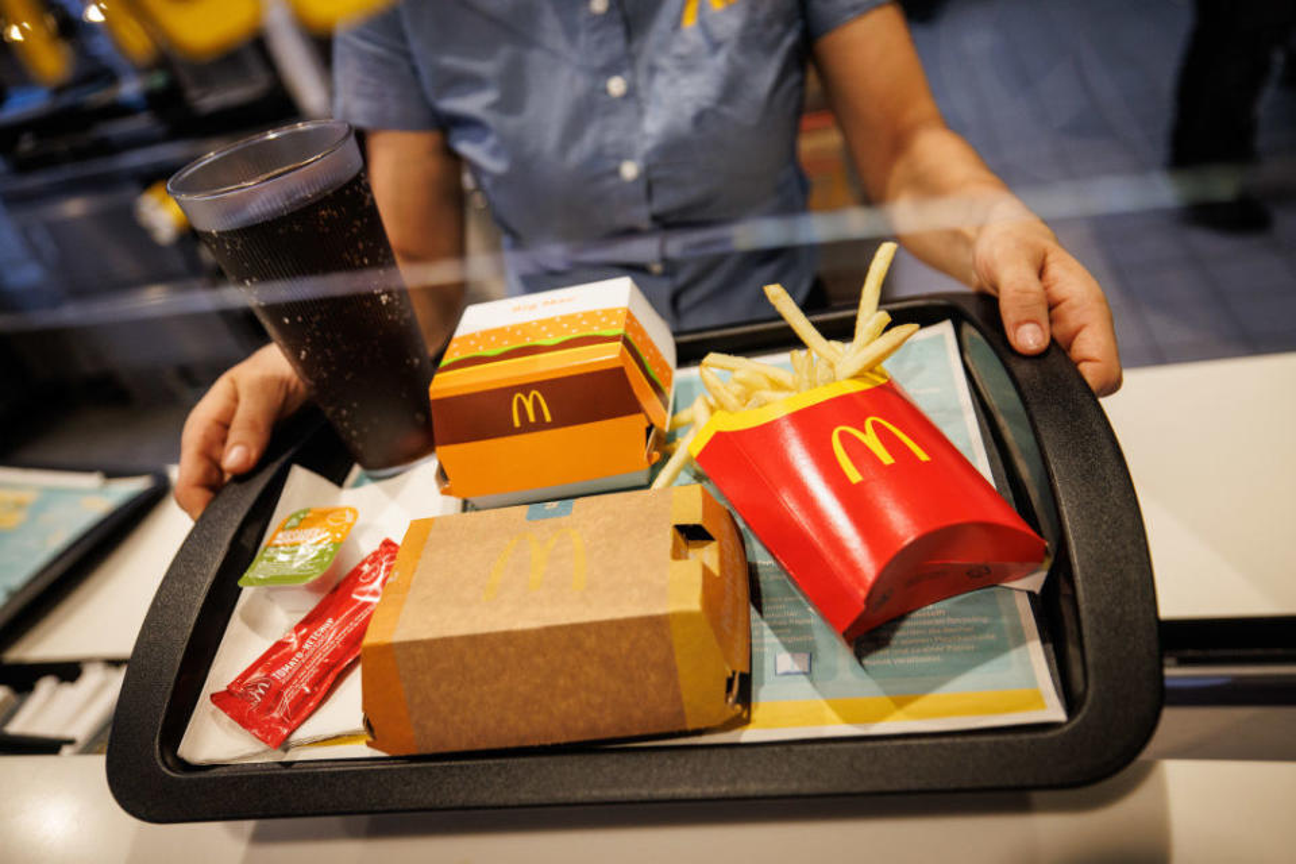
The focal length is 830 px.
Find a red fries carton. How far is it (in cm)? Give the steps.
Pixel: (866, 502)
Endpoints: (704, 427), (1030, 573)
Apparent size = √((1030 − 704)² + (573 − 427)²) = 357 px
True size ≈ 13.6 cm
Depth = focal length × true size ÷ apparent size = 830 × 13.6 ÷ 357 = 31.6 cm
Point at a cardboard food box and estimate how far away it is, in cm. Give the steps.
Pixel: (560, 624)
Endpoints: (361, 664), (747, 586)
Apparent size = √((747 − 361)² + (664 − 586)²) = 394 px
True size ≈ 14.2 cm
Depth = focal length × true size ÷ apparent size = 830 × 14.2 ÷ 394 = 29.9 cm
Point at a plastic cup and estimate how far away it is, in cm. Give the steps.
Pixel: (320, 280)
Endpoints: (245, 139), (415, 461)
Apparent size = √((415 − 245)² + (461 − 139)²) = 364 px
True size ≈ 16.8 cm
Depth = focal length × true size ÷ apparent size = 830 × 16.8 ÷ 364 = 38.3 cm
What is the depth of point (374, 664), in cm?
29.8
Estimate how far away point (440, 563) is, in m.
0.323
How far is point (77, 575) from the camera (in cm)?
54.1
